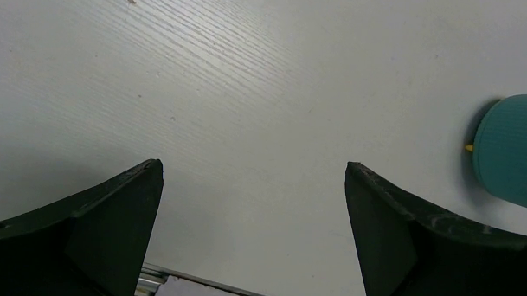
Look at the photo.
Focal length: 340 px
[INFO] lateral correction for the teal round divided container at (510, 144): Right 29cm
